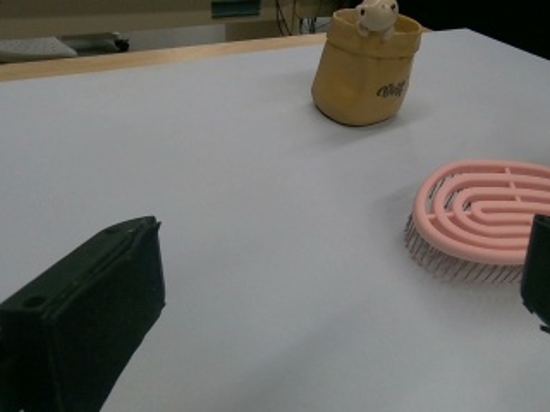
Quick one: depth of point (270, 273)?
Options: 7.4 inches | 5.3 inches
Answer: 7.4 inches
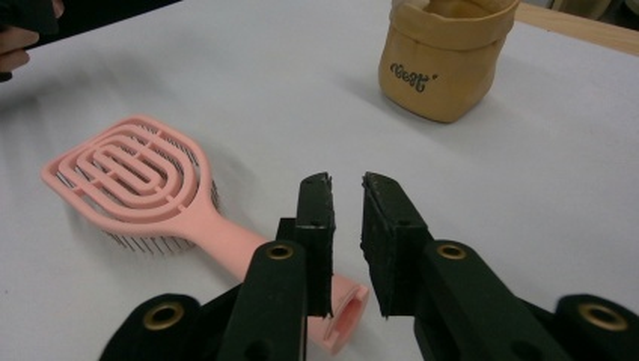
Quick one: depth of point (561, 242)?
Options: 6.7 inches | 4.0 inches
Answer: 6.7 inches
